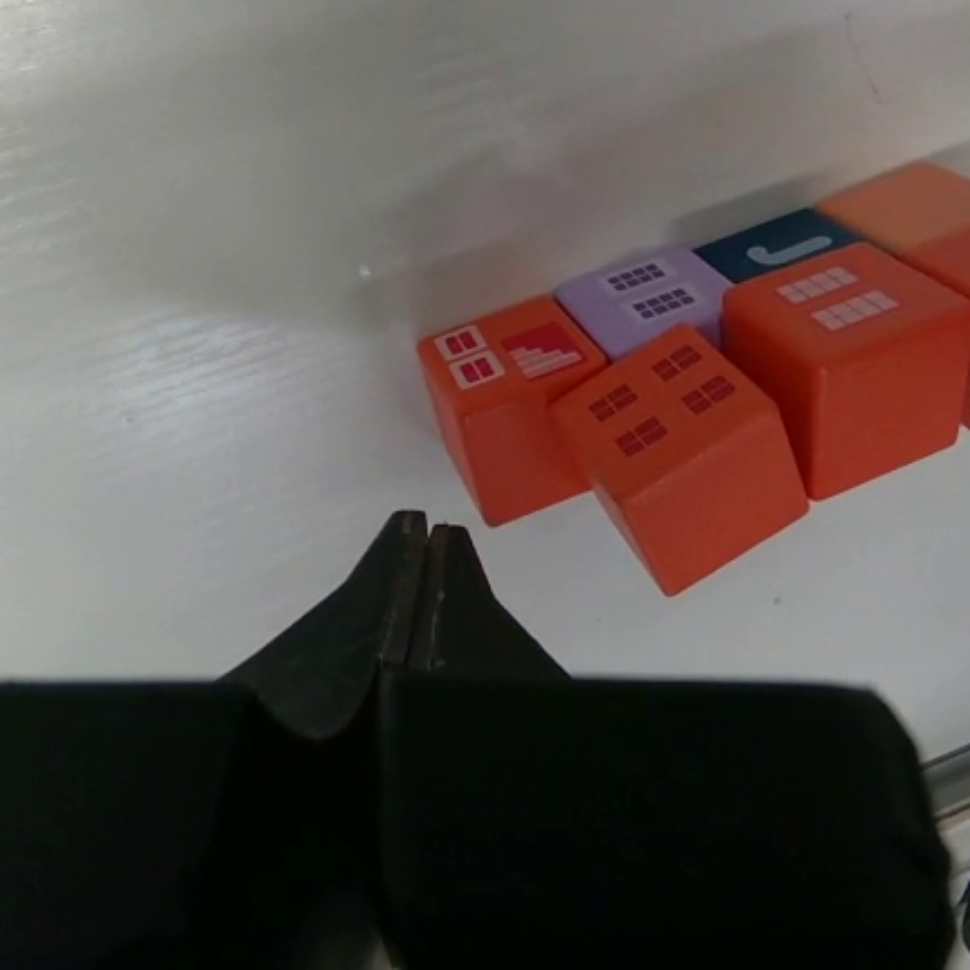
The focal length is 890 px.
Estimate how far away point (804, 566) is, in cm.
26.0
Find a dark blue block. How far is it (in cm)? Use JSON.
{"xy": [795, 237], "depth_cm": 18.1}
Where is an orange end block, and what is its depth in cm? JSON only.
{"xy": [496, 372], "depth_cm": 16.4}
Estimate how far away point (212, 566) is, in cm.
19.5
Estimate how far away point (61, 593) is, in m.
0.186
